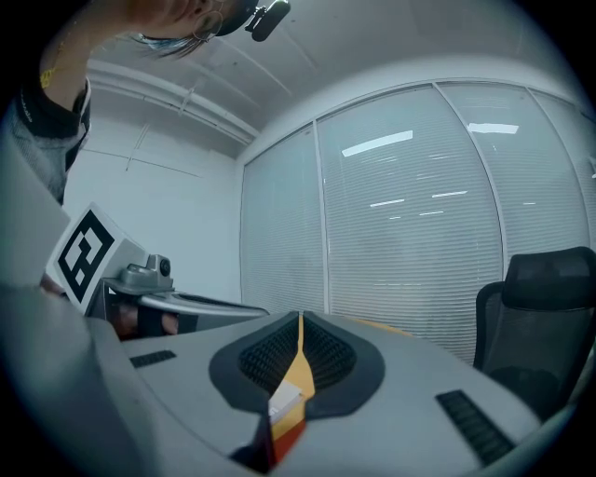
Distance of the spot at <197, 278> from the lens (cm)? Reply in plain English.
The z-distance from the camera to the spot at <197, 278> is 128.7 cm.
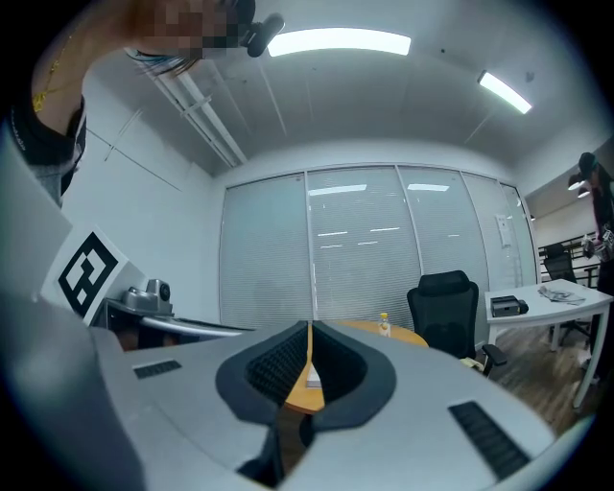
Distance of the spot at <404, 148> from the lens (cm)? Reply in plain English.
The z-distance from the camera to the spot at <404, 148> is 145.7 cm.
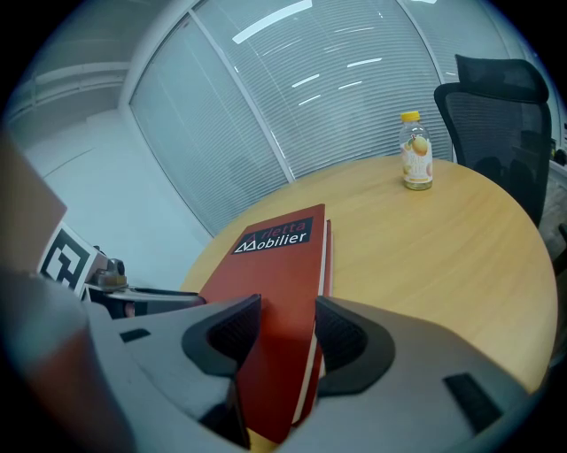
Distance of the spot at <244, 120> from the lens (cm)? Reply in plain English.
The z-distance from the camera to the spot at <244, 120> is 64.9 cm.
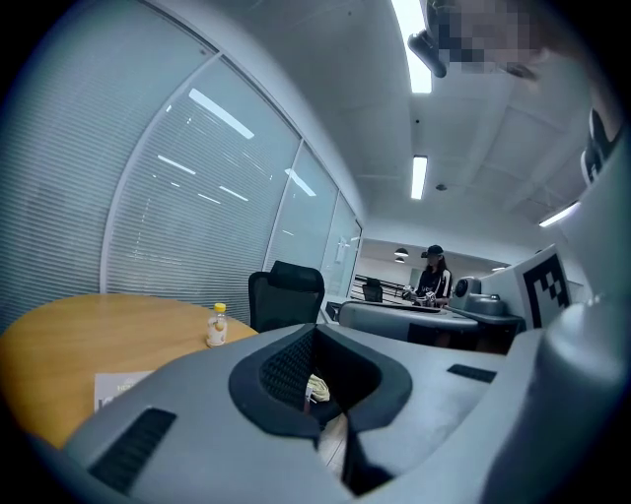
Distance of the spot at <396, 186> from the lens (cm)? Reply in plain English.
The z-distance from the camera to the spot at <396, 186> is 322.9 cm.
